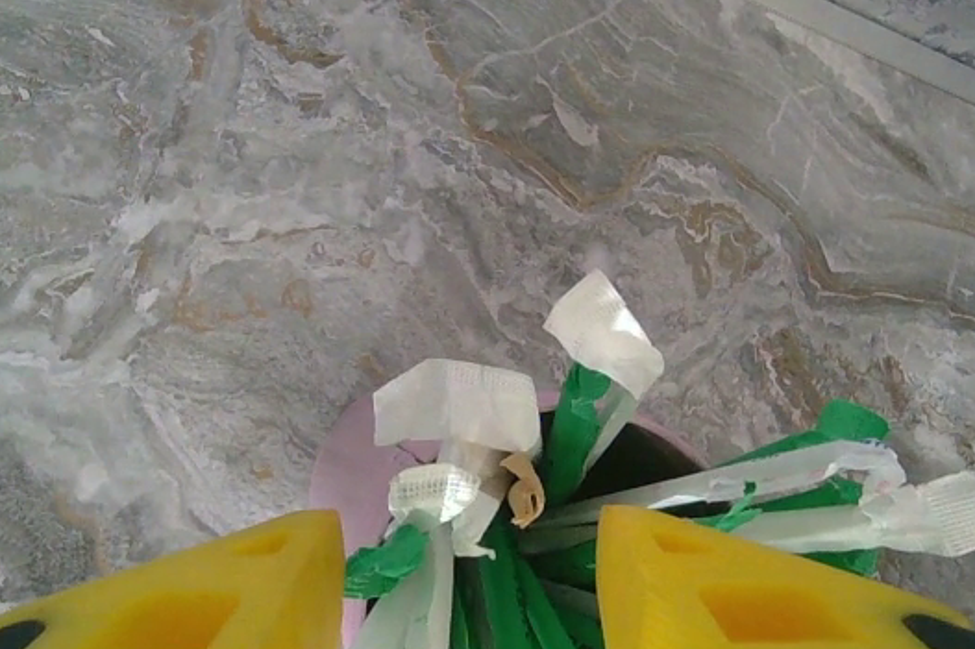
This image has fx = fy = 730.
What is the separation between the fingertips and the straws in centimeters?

4.9

